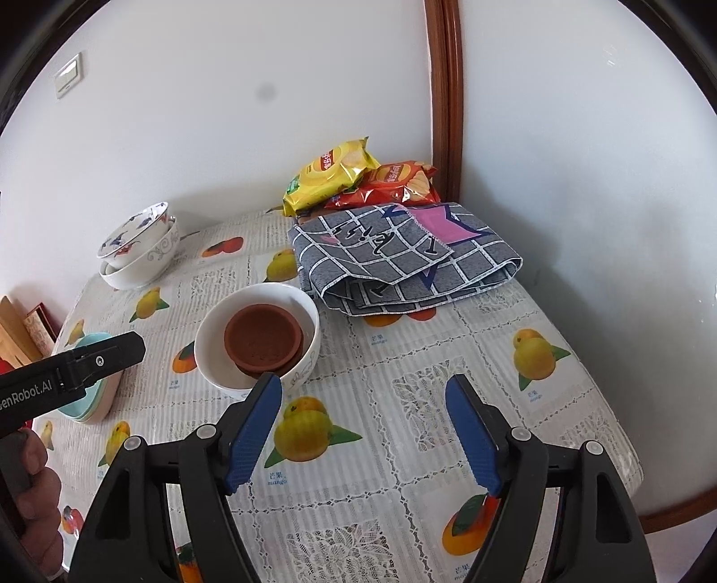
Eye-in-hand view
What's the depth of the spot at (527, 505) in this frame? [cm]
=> 4.4 cm from the camera.
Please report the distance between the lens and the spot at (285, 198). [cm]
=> The depth is 44.7 cm.
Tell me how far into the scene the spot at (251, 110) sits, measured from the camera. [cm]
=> Around 41.0 cm.
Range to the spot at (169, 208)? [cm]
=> Roughly 47.4 cm.
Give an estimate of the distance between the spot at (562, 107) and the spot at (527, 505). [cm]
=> About 46.6 cm apart.
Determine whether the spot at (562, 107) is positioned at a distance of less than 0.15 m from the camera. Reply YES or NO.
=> NO
